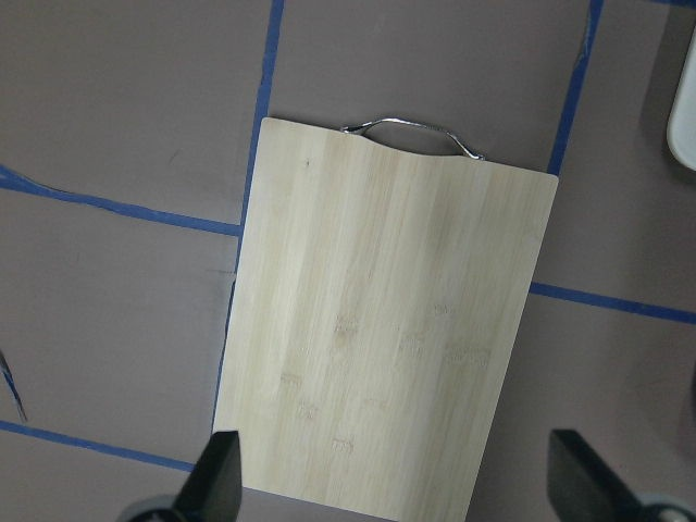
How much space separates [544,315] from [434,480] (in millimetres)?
178

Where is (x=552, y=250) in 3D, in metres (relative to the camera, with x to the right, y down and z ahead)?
(0.168, -0.010, 0.420)

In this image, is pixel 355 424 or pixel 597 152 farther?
pixel 355 424

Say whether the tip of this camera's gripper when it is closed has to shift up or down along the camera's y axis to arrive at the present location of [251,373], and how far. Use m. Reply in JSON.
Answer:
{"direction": "down", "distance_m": 0.041}

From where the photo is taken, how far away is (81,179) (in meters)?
0.44

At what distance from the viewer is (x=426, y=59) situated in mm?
398

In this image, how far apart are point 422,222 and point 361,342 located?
0.12 metres

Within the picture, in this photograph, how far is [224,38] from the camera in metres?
0.41

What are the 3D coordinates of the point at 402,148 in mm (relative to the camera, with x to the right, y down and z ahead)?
(43, -94, 413)

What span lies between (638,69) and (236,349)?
1.311 feet

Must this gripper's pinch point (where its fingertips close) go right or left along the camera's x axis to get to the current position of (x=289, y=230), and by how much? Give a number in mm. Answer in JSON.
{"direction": "left", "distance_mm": 64}

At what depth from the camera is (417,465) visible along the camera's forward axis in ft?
1.50

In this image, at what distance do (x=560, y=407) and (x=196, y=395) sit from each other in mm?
330

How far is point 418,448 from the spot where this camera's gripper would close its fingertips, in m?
0.32

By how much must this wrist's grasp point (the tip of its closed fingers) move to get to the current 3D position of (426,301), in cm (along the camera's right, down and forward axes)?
(5.2, -2.5, 26.6)

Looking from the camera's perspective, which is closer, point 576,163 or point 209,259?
point 576,163

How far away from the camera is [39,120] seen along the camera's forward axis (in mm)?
430

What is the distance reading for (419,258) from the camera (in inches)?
16.53

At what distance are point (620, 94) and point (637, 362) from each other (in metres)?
0.23

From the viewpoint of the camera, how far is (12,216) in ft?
1.47

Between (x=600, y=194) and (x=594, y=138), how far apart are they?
4.5cm

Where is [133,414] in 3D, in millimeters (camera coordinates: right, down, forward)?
(-207, 144, 479)

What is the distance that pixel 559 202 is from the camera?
0.41 m

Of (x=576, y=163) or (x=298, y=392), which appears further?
(x=298, y=392)

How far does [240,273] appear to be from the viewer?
17.07 inches
